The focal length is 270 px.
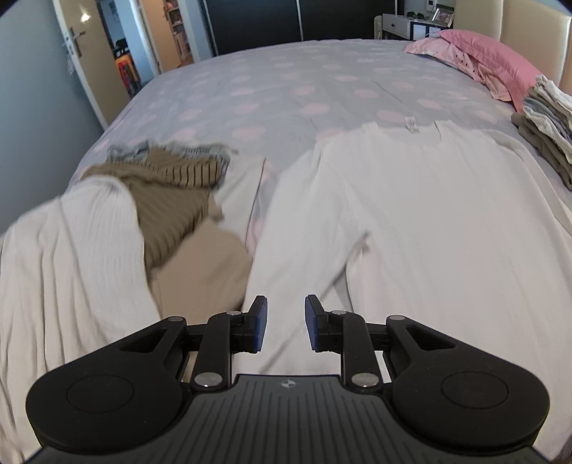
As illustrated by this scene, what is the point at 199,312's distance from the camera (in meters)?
0.23

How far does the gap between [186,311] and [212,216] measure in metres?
0.16

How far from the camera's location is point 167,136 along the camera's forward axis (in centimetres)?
60.0

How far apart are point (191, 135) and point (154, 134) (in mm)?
154

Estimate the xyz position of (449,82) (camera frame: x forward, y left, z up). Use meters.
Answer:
(0.705, -0.574, 0.560)

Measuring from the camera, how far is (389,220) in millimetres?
347

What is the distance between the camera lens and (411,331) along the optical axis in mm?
87

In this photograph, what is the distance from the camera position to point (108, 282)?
7.87 inches

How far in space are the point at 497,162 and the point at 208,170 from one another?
21.83 inches

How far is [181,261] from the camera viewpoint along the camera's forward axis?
260 millimetres

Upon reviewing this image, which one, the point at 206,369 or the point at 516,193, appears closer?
the point at 206,369

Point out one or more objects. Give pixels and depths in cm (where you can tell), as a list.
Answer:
- white T-shirt [422, 200]: 36.4 cm
- pink pillow [489, 61]

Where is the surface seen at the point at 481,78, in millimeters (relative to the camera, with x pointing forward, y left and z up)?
(731, -791, 662)

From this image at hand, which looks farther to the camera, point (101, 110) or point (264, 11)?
point (264, 11)

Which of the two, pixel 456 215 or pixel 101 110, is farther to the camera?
pixel 101 110

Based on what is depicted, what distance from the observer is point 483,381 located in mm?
49

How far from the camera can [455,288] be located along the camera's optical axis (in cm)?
27.1

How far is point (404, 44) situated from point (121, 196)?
1.58 metres
